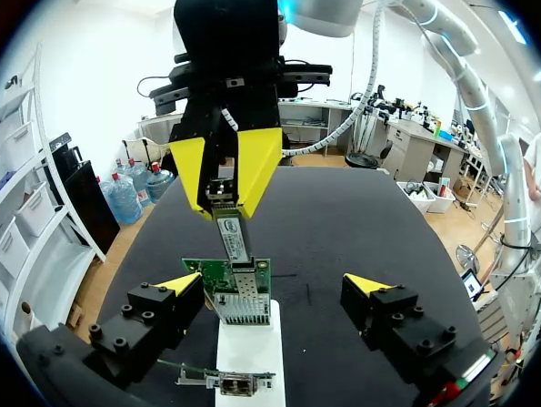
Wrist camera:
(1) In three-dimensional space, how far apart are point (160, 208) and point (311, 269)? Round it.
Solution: about 37 centimetres
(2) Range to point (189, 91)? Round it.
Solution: about 11 centimetres
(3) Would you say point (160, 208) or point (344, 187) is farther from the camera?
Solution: point (344, 187)
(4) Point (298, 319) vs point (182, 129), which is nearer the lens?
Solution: point (182, 129)
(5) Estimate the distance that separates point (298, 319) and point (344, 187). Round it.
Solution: about 37 centimetres
